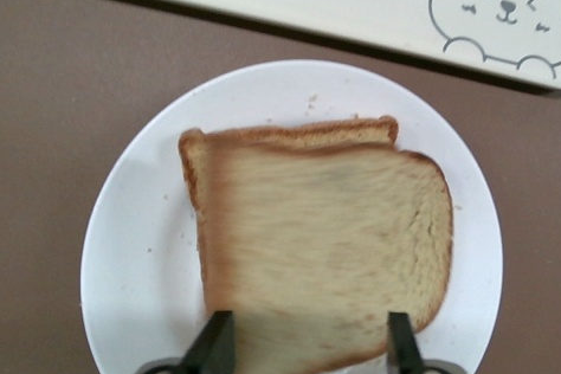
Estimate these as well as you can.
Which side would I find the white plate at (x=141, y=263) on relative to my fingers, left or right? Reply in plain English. To center on the white plate at (x=141, y=263), the arm must translate left.
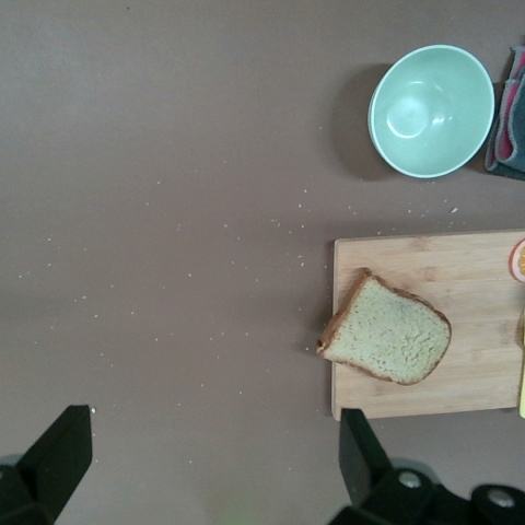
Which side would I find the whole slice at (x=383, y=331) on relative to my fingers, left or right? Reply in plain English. To center on the whole slice at (x=383, y=331), the arm must translate right.
